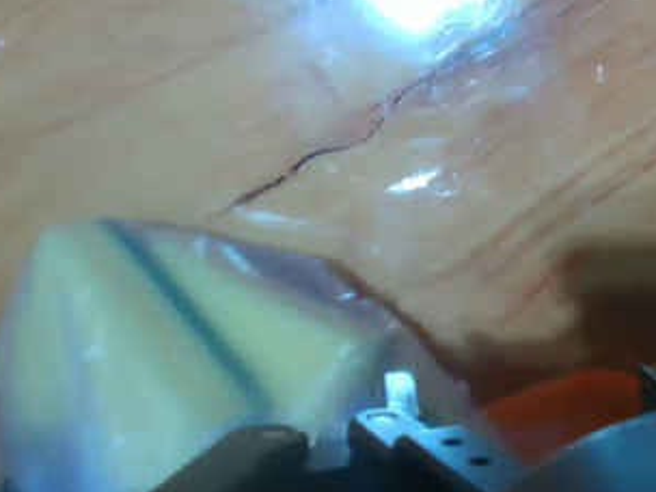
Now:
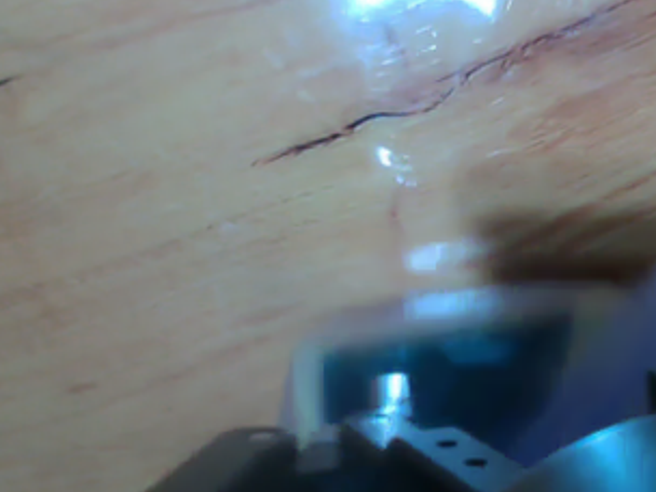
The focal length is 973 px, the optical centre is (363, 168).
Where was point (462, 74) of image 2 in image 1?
[391, 101]
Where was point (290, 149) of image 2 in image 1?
[241, 199]
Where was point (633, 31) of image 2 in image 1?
[546, 33]
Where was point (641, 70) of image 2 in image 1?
[561, 68]
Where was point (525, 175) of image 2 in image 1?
[468, 187]
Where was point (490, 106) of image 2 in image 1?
[423, 127]
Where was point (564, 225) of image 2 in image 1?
[513, 229]
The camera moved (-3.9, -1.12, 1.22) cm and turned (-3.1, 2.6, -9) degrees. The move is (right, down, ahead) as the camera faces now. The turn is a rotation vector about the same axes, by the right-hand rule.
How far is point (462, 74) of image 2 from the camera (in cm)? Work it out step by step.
In image 1: (391, 101)
Lens distortion: small
Without the rotation = (391, 101) rotated by (3.1, -2.6, 9) degrees = (361, 50)
Disparity in x = 361 - 462 = -101 px
Pixels from centre = 361 - 363 = -2 px
Depth = (focal length * move right - pixels from centre * move ahead) / disparity = (973 * (-3.9) - (-2) * 1.22) / (-101) = (-3794.7 - (-2.44)) / (-101) = -3792.26 / (-101) = 37.5 cm
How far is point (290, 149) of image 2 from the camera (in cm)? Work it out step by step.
In image 1: (241, 199)
Lens distortion: small
Without the rotation = (241, 199) rotated by (3.1, -2.6, 9) degrees = (197, 123)
Disparity in x = 197 - 290 = -93 px
Pixels from centre = 197 - 363 = -166 px
Depth = (focal length * move right - pixels from centre * move ahead) / disparity = (973 * (-3.9) - (-166) * 1.22) / (-93) = (-3794.7 - (-202.52)) / (-93) = -3592.18 / (-93) = 38.6 cm
